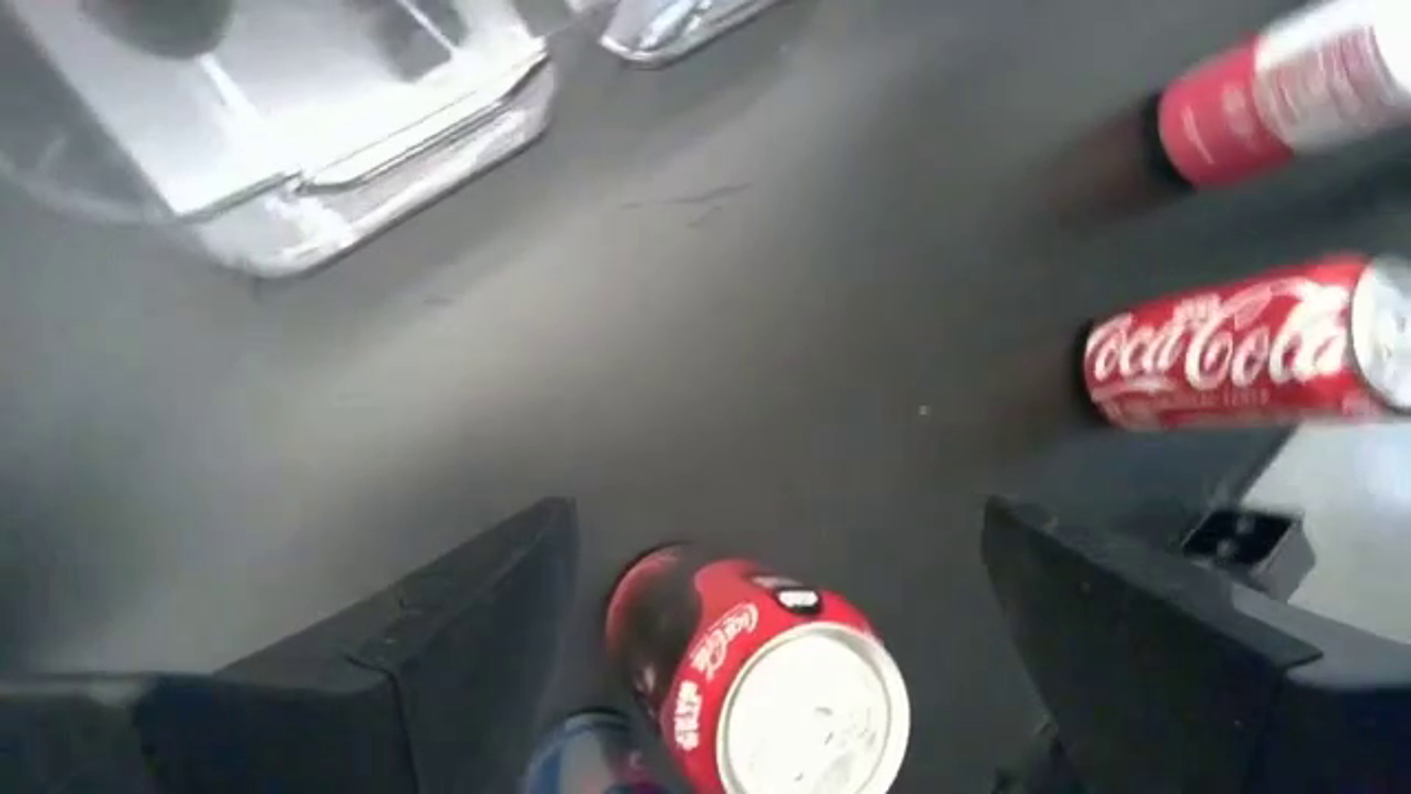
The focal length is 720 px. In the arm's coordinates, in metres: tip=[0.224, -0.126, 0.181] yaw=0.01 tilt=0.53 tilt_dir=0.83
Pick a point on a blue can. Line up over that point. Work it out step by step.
Blue can: pixel (585, 762)
Spot straight below the gripper: (567, 467)
Offset right in the picture ≈ 0.005 m
Offset up in the picture ≈ -0.114 m
Picture right, in the arm's axes = (cos(yaw), sin(yaw)) = (cos(0.01), sin(0.01)) = (1.000, 0.010)
Picture up, in the arm's axes = (-sin(yaw), cos(yaw)) = (-0.010, 1.000)
Move = offset right × picture right + offset up × picture up = 0.005 × (1.000, 0.010) + (-0.114) × (-0.010, 1.000) = (0.006, -0.114) m
Goal = tip + move = (0.224, -0.126) + (0.006, -0.114) = (0.230, -0.240) m
Distance to move = √(0.006² + (-0.114)²) = 0.114 m
Already lined up (within 0.02 m)? 0.114 ≥ 0.02, so no
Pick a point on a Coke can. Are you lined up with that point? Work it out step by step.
Coke can: pixel (1275, 349)
Spot straight below the gripper: (567, 467)
Offset right in the picture ≈ 0.258 m
Offset up in the picture ≈ 0.044 m
Picture right, in the arm's axes = (cos(yaw), sin(yaw)) = (cos(0.01), sin(0.01)) = (1.000, 0.010)
Picture up, in the arm's axes = (-sin(yaw), cos(yaw)) = (-0.010, 1.000)
Move = offset right × picture right + offset up × picture up = 0.258 × (1.000, 0.010) + 0.044 × (-0.010, 1.000) = (0.258, 0.047) m
Goal = tip + move = (0.224, -0.126) + (0.258, 0.047) = (0.482, -0.079) m
Distance to move = √(0.258² + 0.047²) = 0.262 m
Lined up (within 0.02 m)? 0.262 ≥ 0.02, so no
